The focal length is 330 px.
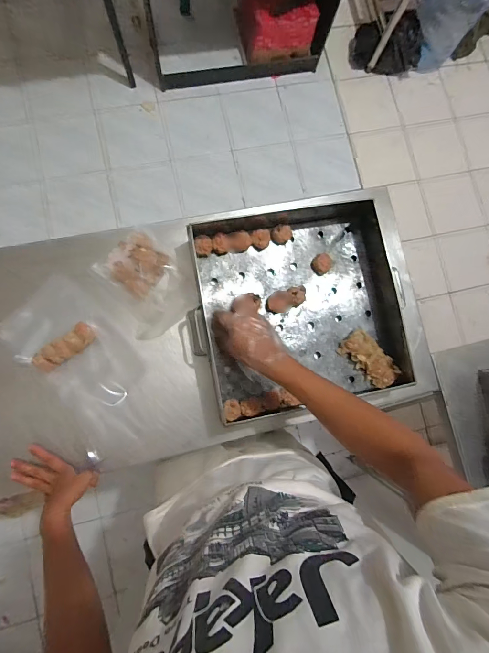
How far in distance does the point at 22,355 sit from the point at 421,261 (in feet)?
5.55

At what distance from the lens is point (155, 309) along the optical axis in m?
0.72

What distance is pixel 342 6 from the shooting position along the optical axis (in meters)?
1.70

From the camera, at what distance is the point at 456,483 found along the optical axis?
407 mm

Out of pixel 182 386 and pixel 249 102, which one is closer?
pixel 182 386

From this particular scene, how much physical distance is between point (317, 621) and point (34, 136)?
1.99m

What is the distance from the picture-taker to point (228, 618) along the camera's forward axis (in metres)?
0.26

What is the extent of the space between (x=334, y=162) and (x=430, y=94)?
65.7 cm

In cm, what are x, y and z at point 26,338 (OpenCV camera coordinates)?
(-45.7, 2.5, 70.2)

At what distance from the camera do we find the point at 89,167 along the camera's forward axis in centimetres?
157.7

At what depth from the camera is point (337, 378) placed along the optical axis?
742 mm

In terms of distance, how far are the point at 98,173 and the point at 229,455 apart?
1.48m

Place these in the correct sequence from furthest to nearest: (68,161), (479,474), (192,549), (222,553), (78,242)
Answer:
(68,161) → (479,474) → (78,242) → (192,549) → (222,553)

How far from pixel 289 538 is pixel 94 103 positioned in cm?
191.1

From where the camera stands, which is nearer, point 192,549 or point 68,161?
point 192,549

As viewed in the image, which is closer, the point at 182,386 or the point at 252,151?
the point at 182,386

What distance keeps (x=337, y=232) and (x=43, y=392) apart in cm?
71.3

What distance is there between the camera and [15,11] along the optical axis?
5.727 ft

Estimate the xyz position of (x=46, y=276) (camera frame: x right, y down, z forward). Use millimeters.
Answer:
(-419, -105, 705)

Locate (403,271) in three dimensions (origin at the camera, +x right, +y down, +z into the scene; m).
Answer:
(0.374, -0.130, 0.788)

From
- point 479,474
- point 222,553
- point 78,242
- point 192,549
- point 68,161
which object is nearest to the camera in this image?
point 222,553

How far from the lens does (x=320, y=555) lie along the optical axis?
1.010 feet

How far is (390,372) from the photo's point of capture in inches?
27.93
